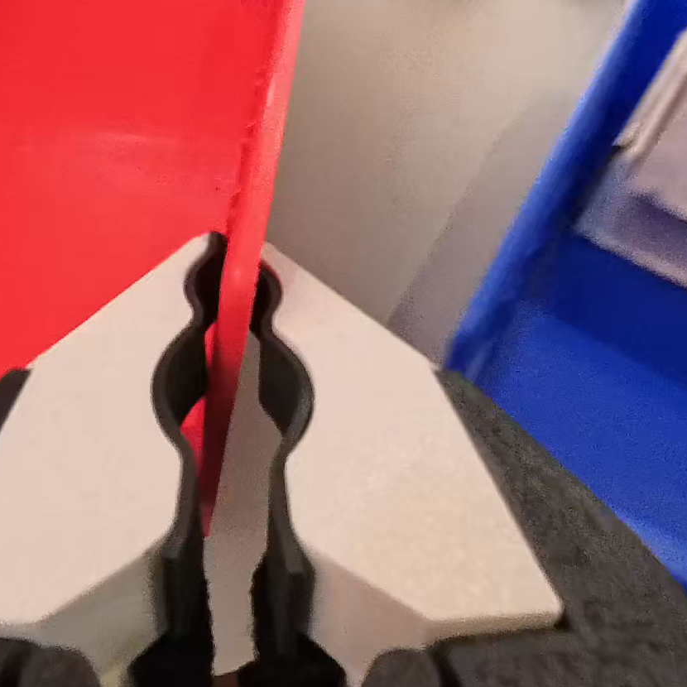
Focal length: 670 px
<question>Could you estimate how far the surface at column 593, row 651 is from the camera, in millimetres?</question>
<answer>67 millimetres.</answer>
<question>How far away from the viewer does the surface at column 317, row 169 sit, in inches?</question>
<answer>14.3 inches.</answer>
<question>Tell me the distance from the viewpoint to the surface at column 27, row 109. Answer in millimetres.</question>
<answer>259 millimetres.</answer>
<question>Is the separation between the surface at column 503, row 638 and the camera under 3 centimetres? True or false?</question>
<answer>False.</answer>
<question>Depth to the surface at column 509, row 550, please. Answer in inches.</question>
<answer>3.0 inches.</answer>
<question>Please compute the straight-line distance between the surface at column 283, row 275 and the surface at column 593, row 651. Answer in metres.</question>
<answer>0.072 metres.</answer>
